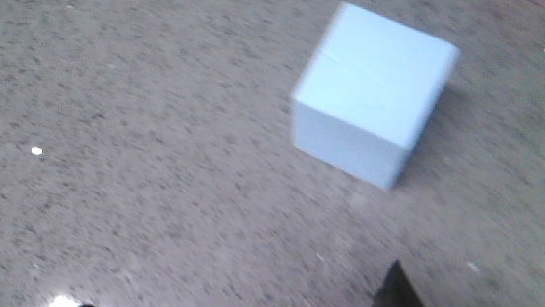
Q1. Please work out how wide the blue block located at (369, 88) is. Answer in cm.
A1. 6.4 centimeters

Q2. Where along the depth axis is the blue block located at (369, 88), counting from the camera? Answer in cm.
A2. Maybe 24.3 centimeters.

